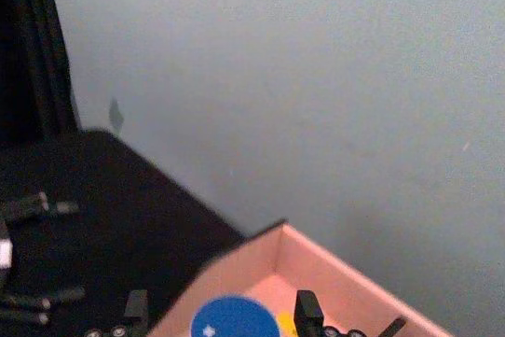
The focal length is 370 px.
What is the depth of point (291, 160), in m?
0.392
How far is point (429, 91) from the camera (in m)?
0.262
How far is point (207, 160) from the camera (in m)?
0.522
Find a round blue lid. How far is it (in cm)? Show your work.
Pixel: (235, 332)
Endpoints: (191, 333), (279, 333)
Size in the image = 279 − 191 = 88 px
Actual size ≈ 5.0 cm
Distance = focal length × actual size / size in the image = 370 × 5.0 / 88 = 21.0 cm
